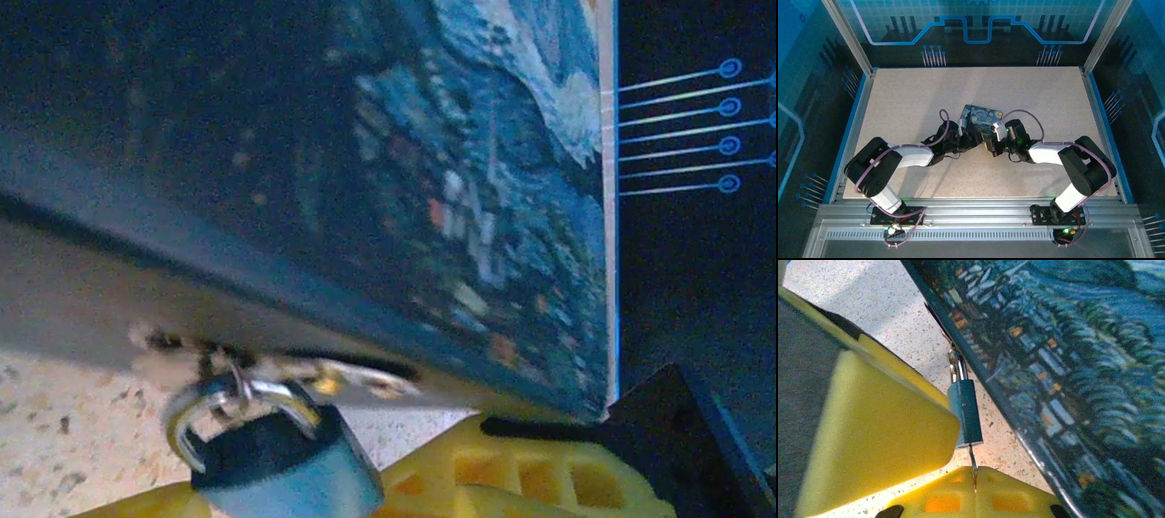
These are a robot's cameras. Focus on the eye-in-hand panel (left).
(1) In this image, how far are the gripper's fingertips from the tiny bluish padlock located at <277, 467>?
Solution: 0.021 meters
